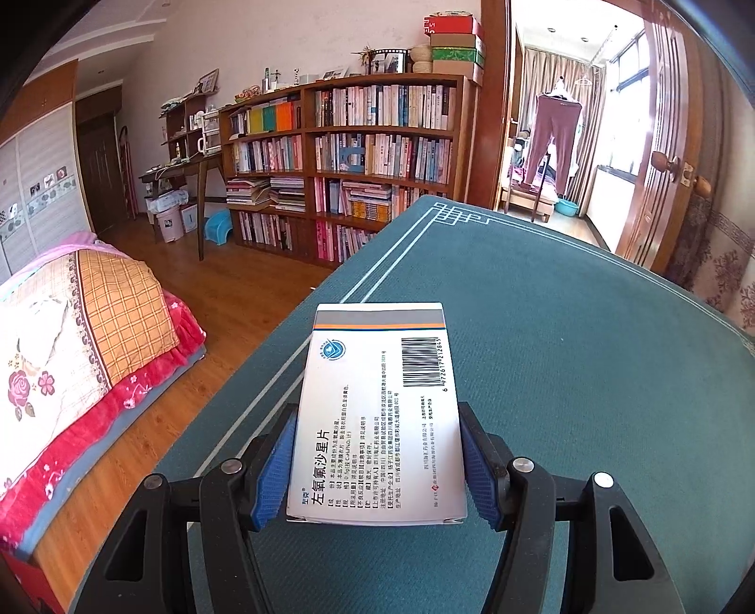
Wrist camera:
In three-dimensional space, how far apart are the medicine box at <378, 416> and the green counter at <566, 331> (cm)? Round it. Best guess: 19 centimeters.
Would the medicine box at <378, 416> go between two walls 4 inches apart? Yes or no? Yes
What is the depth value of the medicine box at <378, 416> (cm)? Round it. Roughly 11 centimeters from the viewpoint.
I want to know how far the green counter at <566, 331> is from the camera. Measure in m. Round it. I'd say 0.21 meters.
